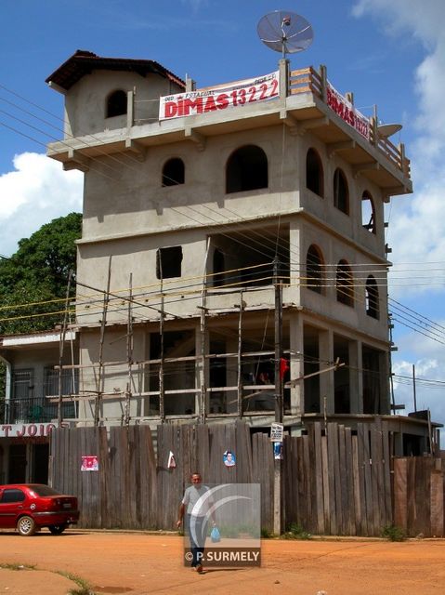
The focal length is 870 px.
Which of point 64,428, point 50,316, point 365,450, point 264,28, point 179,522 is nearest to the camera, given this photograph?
point 179,522

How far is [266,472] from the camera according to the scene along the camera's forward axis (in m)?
23.1

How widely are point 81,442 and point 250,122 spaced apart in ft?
42.7

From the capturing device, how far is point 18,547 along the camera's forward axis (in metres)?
19.2

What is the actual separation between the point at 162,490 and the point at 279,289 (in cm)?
658

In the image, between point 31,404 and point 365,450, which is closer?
point 365,450

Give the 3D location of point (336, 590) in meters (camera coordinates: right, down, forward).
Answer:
(1.63, 4.17, 12.35)

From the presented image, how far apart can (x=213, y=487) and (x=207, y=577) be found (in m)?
9.75

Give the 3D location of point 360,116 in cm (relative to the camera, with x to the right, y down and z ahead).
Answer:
(553, -722, 3472)

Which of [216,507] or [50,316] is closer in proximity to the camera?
[216,507]

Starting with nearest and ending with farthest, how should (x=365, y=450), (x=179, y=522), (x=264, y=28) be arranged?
1. (x=179, y=522)
2. (x=365, y=450)
3. (x=264, y=28)

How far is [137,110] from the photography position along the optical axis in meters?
34.4

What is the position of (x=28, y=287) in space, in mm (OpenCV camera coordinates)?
(-11590, -582, 51844)

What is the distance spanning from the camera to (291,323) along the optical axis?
30609 millimetres

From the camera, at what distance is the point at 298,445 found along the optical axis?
23.1 metres

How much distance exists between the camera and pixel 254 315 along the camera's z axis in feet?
103

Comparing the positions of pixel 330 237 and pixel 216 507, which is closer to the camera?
pixel 216 507

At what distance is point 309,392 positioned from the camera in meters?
37.6

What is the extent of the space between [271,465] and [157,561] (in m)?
7.52

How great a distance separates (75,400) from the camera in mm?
31875

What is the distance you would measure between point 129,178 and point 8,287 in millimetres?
22478

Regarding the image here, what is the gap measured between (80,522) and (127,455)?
2.60 meters

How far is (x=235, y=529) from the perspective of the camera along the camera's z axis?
859 inches
